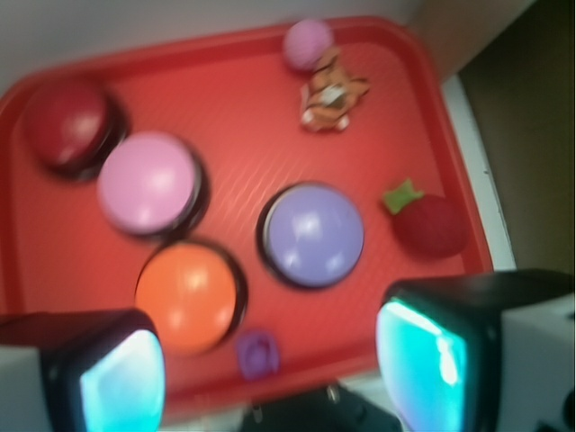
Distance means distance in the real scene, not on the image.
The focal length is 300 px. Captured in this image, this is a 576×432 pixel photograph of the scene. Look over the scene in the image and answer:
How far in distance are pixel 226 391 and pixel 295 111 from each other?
0.244 metres

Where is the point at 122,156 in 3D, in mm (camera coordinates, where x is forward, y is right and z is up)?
(225, -116, 49)

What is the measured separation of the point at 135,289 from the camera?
9.09 inches

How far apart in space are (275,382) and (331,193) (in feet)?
0.506

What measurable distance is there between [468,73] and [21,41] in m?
0.410

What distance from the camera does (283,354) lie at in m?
0.242

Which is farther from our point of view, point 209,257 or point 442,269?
point 442,269

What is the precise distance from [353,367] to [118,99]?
30.7 cm

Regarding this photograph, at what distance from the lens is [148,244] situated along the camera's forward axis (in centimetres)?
24.5

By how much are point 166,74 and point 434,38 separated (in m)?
0.248

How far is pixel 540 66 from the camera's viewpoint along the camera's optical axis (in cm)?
20.8

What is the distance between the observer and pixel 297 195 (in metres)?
0.231

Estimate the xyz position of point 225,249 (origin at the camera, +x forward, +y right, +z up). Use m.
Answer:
(0.243, -0.039, -0.024)

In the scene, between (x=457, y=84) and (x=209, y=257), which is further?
(x=457, y=84)

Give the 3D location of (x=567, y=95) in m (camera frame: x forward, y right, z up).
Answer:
(0.194, 0.221, 0.094)

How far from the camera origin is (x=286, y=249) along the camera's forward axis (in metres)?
0.225

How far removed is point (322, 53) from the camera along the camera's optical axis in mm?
246

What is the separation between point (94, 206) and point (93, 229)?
19mm

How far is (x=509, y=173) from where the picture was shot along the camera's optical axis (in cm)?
26.2

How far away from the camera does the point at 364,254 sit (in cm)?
25.7
